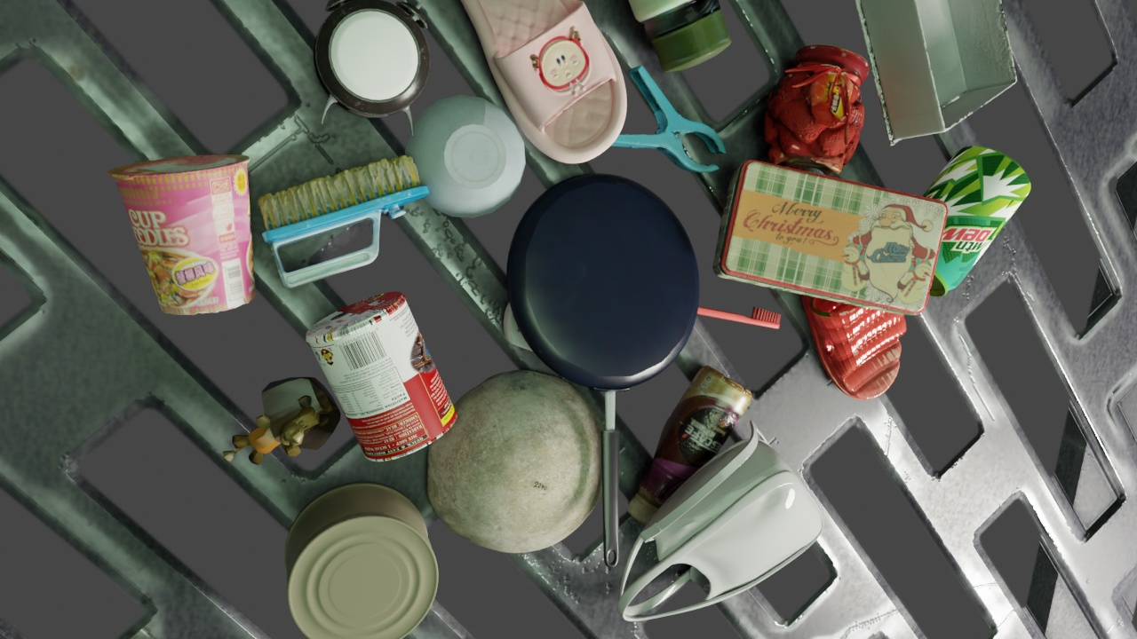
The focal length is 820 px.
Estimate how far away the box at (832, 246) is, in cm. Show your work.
Edges: (723, 215), (937, 261)
Actual size across the view ≈ 21.0 cm
Size in pixels = √((937 − 723)² + (261 − 215)²) = 219 px
Distance from the camera = focal length × actual size ÷ size in pixels = 820 × 21.0 ÷ 219 = 78.6 cm
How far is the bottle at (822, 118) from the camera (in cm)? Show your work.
Edges: (822, 44), (823, 173)
Actual size across the view ≈ 12.2 cm
Size in pixels = √((823 − 822)² + (173 − 44)²) = 129 px
Distance from the camera = focal length × actual size ÷ size in pixels = 820 × 12.2 ÷ 129 = 77.6 cm
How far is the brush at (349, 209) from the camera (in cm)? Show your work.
Edges: (263, 240), (428, 189)
Actual size across the view ≈ 14.1 cm
Size in pixels = √((428 − 263)² + (240 − 189)²) = 173 px
Distance from the camera = focal length × actual size ÷ size in pixels = 820 × 14.1 ÷ 173 = 66.8 cm
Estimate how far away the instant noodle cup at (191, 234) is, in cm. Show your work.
Edges: (183, 156), (183, 314)
Actual size across the view ≈ 12.1 cm
Size in pixels = 314 − 156 = 158 px
Distance from the camera = focal length × actual size ÷ size in pixels = 820 × 12.1 ÷ 158 = 62.8 cm
